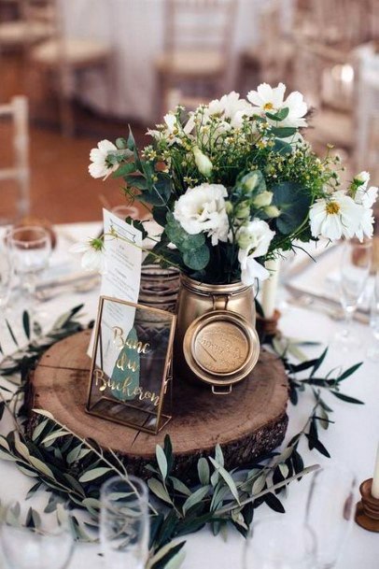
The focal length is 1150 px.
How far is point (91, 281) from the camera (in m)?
1.78
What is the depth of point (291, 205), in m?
1.30
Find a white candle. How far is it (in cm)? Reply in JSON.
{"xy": [271, 288], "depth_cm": 156.5}
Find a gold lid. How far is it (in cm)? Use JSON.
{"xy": [221, 348], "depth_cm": 135.3}
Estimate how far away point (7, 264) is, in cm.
160.7
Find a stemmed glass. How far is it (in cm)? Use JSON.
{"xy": [353, 284], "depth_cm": 162.5}
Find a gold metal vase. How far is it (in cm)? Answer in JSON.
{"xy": [215, 334], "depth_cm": 134.8}
